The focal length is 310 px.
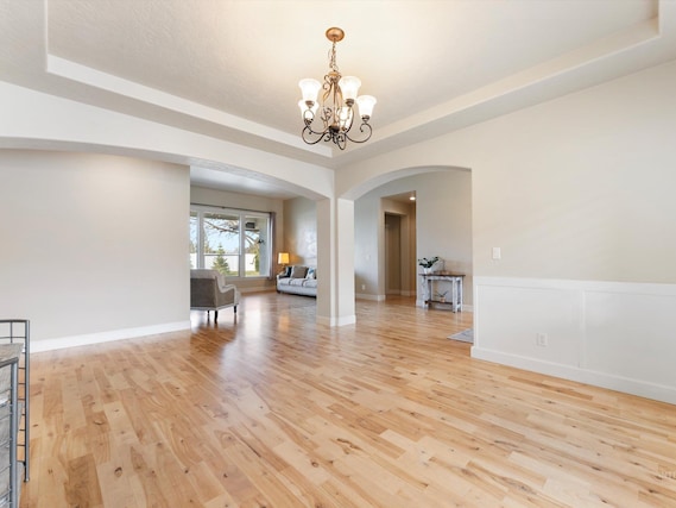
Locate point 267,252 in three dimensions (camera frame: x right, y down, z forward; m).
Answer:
(-2.40, -0.04, 10.97)

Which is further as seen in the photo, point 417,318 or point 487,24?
point 417,318

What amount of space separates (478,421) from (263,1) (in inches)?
122

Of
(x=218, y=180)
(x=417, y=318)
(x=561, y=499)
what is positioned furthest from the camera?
(x=218, y=180)

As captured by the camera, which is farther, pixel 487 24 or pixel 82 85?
pixel 82 85

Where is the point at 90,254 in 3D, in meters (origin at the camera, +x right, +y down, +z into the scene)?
(-3.35, 0.00, 4.43)

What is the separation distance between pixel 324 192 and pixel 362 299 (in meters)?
4.15

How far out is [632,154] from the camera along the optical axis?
246 cm

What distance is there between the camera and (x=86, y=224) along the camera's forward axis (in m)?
4.39

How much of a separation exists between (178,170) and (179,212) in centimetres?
67

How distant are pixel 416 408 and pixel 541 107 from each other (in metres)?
2.99

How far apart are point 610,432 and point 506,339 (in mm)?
1285

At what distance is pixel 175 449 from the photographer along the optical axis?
1940 millimetres

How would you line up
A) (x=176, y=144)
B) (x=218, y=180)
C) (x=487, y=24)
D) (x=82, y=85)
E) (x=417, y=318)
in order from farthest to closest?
1. (x=218, y=180)
2. (x=417, y=318)
3. (x=176, y=144)
4. (x=82, y=85)
5. (x=487, y=24)

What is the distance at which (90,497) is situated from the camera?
61.5 inches

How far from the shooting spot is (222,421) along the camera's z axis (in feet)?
7.37

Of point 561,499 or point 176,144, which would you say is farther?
point 176,144

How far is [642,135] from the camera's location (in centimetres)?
242

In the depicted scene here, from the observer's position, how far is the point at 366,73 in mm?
2743

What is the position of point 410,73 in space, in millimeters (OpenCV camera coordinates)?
(644, -1588, 2723)

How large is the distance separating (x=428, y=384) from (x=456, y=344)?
4.72ft

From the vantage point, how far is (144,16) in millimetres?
2130

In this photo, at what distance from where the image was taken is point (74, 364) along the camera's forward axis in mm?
3535
